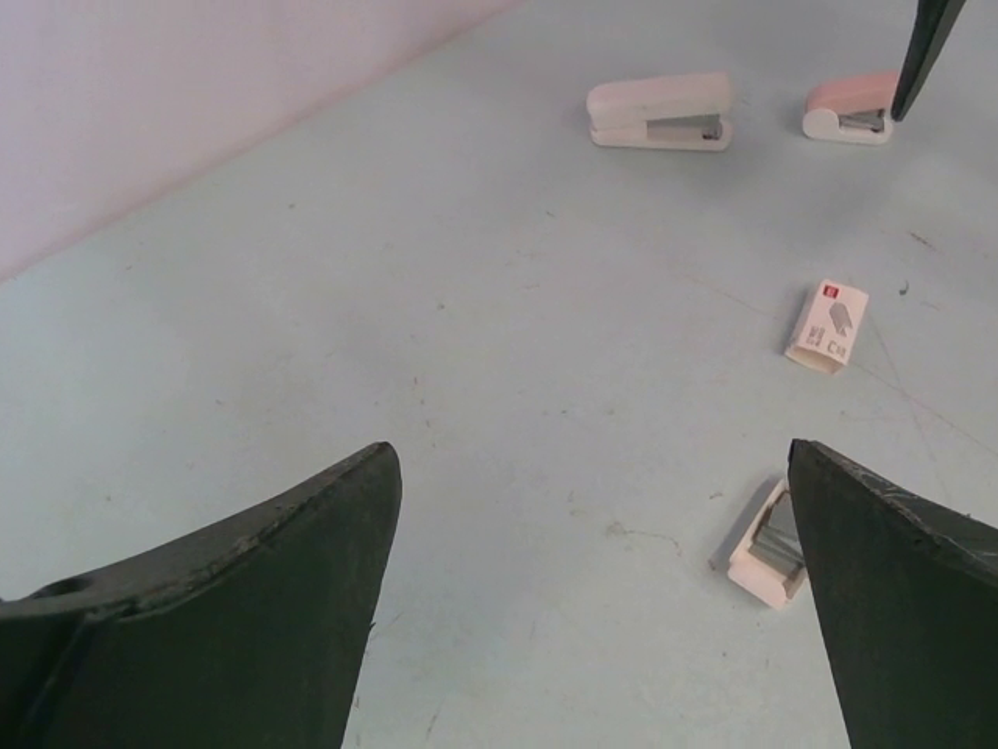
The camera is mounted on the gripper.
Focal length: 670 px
1. The gripper needs to line up with the pink stapler at pixel (853, 110); what side-to-side move does that take?
184mm to the right
2. Give the depth of the white stapler at pixel (658, 113) relative to the camera.
477mm
3. How far from the camera would you say the pink stapler at pixel (853, 110) is?
477mm
4. how far left or right do the fingers have to go to be in line with the white stapler at pixel (658, 113)
44mm to the right
